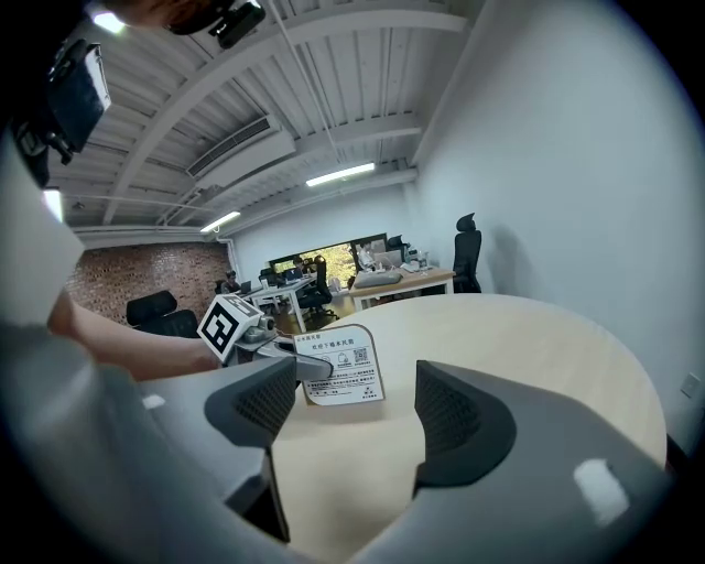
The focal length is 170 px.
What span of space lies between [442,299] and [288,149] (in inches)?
99.52

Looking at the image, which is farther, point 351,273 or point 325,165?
point 351,273

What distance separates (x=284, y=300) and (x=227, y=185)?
3.208 m

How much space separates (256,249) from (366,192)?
3.459 m

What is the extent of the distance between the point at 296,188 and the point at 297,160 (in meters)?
1.609

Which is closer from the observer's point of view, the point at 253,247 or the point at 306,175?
the point at 306,175

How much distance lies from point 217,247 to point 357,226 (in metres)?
4.176

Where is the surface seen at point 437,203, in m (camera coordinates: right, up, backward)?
(1.382, 1.289, -2.487)

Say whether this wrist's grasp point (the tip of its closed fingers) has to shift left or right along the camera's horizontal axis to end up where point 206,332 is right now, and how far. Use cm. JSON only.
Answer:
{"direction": "left", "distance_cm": 19.2}

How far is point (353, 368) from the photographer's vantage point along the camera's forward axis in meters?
0.216

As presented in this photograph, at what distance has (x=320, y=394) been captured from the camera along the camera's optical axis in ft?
0.696

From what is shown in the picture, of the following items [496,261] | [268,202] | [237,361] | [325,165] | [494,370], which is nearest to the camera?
[237,361]

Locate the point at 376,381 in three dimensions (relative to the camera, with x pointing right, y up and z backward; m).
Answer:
(0.029, -0.141, -0.210)

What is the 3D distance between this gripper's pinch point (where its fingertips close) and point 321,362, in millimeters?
123

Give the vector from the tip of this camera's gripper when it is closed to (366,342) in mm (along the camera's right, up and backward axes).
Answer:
(22, -33, -116)

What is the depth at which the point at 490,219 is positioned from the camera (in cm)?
136.8

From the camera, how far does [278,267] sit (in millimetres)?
4609

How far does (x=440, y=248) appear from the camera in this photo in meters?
2.880

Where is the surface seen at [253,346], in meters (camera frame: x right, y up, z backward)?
(-0.129, -0.084, -0.185)

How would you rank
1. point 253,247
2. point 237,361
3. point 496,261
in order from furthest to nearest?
1. point 253,247
2. point 496,261
3. point 237,361

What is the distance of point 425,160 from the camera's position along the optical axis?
7.799 feet

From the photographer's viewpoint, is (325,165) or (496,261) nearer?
(496,261)

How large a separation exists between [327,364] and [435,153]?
295.7 centimetres

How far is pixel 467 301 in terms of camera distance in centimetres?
62.8

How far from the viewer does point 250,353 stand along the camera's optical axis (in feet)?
0.588

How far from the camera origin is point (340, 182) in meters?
3.270

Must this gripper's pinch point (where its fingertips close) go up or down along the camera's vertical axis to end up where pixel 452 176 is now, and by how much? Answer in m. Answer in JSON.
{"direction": "up", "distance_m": 1.420}
